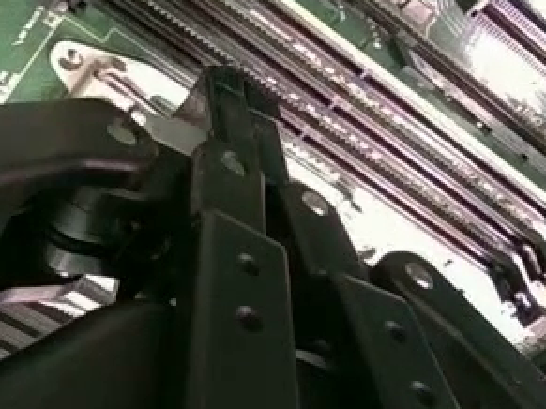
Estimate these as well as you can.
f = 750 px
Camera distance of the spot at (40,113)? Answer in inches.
4.1 in

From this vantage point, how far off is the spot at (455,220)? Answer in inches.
7.9 in

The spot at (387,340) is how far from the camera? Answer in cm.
9.6 cm

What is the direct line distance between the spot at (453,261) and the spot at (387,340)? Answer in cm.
12.0 cm

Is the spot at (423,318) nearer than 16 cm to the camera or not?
yes

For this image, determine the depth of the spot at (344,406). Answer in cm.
9.1 cm

